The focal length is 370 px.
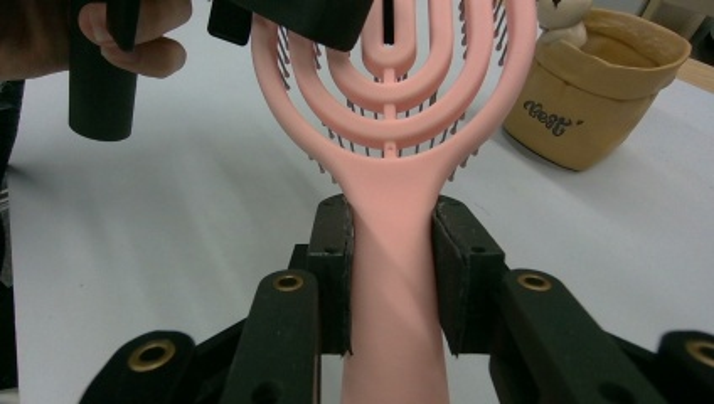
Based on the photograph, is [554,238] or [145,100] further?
[145,100]

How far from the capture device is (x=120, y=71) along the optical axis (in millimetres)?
170

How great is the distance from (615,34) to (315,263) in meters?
0.274

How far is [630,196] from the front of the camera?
0.766 feet

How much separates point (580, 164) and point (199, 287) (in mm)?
247

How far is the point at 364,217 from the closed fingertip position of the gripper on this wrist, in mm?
33

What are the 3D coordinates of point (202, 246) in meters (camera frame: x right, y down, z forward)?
(-0.090, 0.027, 0.215)

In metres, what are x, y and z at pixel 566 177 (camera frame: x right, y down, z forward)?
(0.141, -0.016, 0.245)

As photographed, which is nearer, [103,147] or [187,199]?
[187,199]

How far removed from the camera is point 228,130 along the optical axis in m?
0.285

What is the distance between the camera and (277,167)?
10.13 inches

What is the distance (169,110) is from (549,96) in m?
0.287

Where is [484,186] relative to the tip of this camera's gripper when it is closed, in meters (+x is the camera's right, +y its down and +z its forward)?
(0.076, -0.017, 0.130)

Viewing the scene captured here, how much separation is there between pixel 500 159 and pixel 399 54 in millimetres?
192

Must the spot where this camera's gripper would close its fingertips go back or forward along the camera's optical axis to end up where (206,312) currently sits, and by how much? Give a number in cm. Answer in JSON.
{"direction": "forward", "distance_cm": 7.7}

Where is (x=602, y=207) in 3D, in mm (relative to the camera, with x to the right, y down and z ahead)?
(154, 4, 228)

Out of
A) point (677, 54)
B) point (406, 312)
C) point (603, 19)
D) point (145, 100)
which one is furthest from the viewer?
point (145, 100)

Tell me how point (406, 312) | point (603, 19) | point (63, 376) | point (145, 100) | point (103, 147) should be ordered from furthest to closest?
1. point (145, 100)
2. point (103, 147)
3. point (603, 19)
4. point (63, 376)
5. point (406, 312)

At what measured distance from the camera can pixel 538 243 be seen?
0.212m

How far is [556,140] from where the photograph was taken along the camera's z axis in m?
0.237

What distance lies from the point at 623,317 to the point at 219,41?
1.346 feet

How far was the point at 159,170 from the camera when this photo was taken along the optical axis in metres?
0.257

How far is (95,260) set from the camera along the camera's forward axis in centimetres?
21.0

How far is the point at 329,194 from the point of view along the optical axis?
240 mm

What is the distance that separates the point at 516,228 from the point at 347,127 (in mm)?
170

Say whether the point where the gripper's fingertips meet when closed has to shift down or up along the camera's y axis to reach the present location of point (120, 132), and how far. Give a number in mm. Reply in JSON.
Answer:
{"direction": "up", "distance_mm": 43}

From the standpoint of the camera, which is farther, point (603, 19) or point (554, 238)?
point (603, 19)
